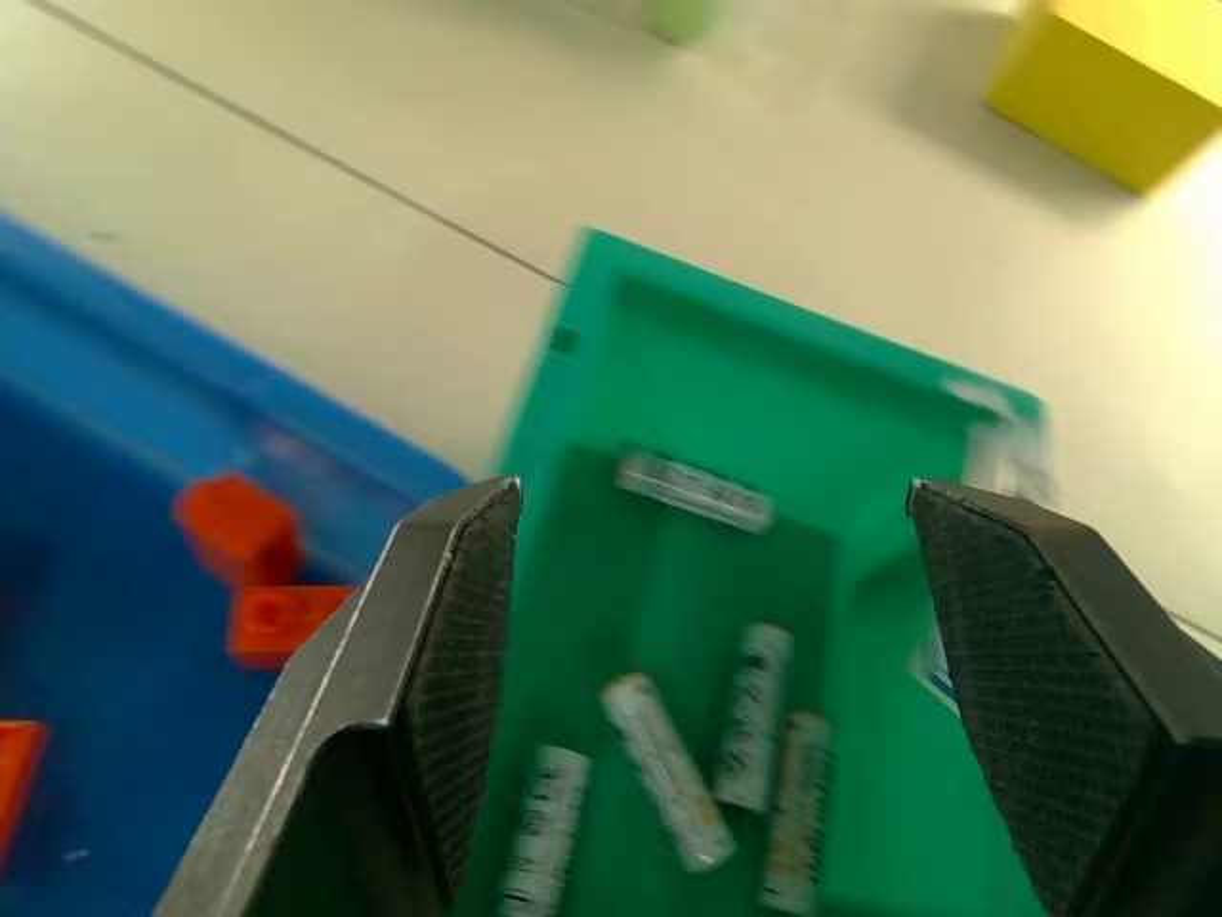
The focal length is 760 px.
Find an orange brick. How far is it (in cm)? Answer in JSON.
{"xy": [239, 526], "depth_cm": 16.7}
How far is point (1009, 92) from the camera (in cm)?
34.3
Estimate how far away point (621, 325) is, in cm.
17.7
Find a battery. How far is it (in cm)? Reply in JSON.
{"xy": [669, 772], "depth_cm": 18.4}
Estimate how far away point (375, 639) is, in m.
0.063
